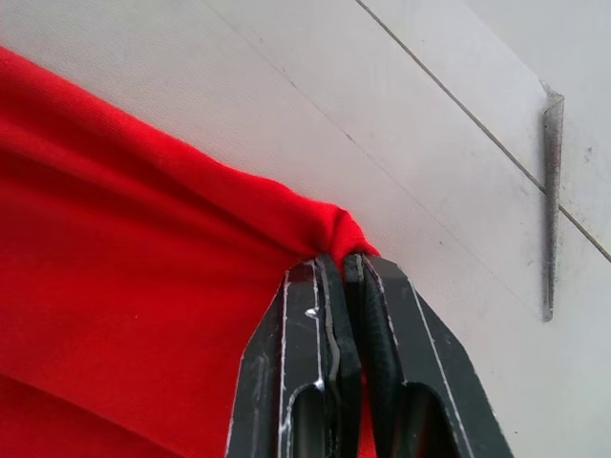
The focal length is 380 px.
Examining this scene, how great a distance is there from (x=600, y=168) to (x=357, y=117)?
0.093 metres

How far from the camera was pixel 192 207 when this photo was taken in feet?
0.299

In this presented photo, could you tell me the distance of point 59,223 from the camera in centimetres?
8.9

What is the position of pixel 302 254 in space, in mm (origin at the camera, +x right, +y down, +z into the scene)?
(-1, 7, 96)

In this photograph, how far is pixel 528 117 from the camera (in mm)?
127

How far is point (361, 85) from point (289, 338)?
3.20 inches

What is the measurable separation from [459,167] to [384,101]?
1.29 inches

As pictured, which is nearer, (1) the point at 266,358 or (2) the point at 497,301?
(1) the point at 266,358

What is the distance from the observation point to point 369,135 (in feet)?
0.369

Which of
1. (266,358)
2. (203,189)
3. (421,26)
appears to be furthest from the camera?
(421,26)

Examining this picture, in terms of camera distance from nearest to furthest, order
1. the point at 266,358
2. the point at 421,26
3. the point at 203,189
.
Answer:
the point at 266,358 → the point at 203,189 → the point at 421,26

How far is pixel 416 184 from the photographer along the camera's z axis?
11.6cm

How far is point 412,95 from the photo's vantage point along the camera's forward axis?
11.7cm

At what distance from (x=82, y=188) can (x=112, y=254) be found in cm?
1.7

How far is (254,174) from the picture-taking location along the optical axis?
0.338 feet

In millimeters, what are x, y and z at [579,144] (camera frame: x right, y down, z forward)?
(97, -29, 130)

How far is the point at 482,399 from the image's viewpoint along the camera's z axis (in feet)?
0.186

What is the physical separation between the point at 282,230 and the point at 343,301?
0.029 m

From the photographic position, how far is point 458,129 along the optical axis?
0.397ft

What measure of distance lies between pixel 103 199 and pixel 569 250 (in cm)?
14.7

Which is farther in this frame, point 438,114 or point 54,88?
point 438,114

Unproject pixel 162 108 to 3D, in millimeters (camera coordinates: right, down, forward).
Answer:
(-38, -31, 98)

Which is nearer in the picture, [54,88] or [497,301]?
[54,88]
